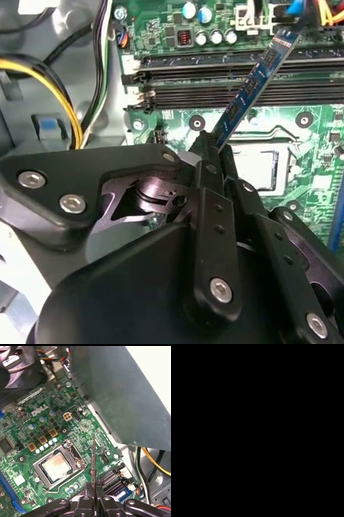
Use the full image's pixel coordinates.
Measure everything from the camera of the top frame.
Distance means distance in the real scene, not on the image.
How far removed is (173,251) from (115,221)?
34 millimetres

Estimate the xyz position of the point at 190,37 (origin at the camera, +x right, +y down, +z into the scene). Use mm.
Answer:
(11, -82, 172)

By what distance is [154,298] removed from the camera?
0.064 metres

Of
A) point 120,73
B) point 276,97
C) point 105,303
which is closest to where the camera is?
point 105,303

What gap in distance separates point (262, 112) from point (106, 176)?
14.2 cm

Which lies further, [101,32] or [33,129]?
[33,129]

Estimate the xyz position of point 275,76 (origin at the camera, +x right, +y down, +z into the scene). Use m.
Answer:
(0.068, -0.063, 0.181)

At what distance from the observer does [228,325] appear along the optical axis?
61 mm

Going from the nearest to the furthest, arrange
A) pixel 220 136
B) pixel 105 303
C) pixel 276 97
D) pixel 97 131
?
pixel 105 303 < pixel 220 136 < pixel 276 97 < pixel 97 131

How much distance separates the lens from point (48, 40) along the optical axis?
20.3 centimetres

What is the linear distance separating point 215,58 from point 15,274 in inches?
5.70

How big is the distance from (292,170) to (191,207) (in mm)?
141

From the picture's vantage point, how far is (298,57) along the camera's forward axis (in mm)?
155

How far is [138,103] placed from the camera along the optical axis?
19.4 centimetres

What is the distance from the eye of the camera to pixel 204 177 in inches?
4.52

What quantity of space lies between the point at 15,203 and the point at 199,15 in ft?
0.483

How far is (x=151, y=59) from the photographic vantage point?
18.1cm

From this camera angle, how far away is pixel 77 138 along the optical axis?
0.674 ft

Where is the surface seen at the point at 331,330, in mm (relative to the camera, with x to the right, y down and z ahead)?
(39, 39, 66)

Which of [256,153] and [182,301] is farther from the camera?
[256,153]

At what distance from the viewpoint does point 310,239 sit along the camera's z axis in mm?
110

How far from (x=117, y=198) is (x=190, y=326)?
0.174 ft

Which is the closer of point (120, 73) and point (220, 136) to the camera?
point (220, 136)
